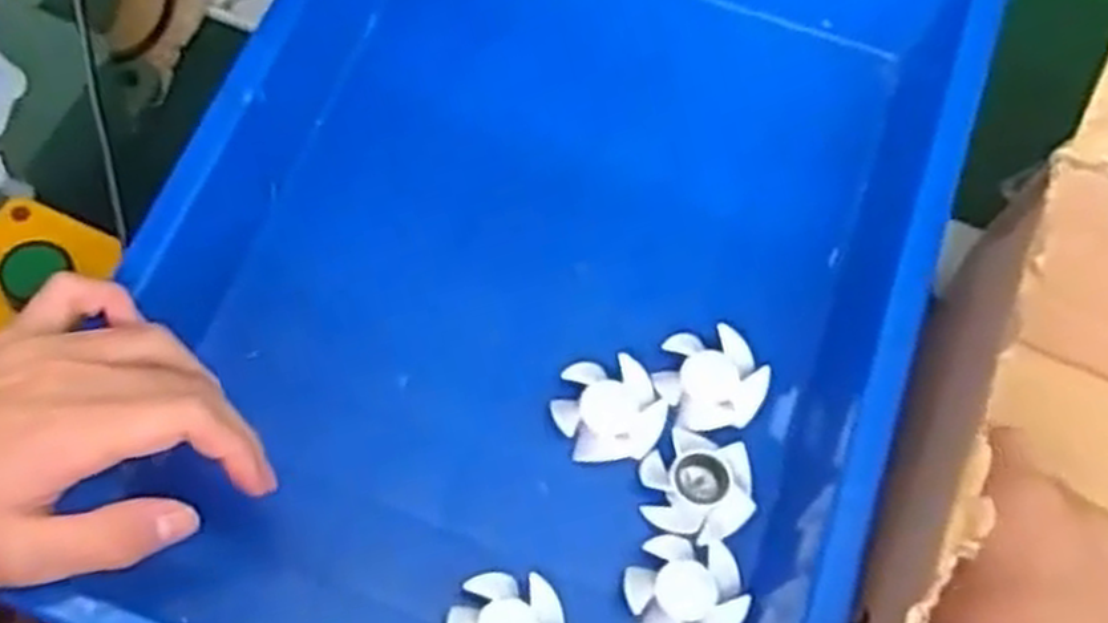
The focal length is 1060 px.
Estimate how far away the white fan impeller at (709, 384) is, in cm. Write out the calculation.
Opposite edges: (717, 323), (717, 431)
Physical size ≈ 4.7 cm
Apparent size = 431 − 323 = 108 px
Depth = focal length × physical size ÷ apparent size = 1060 × 4.7 ÷ 108 = 46.1 cm
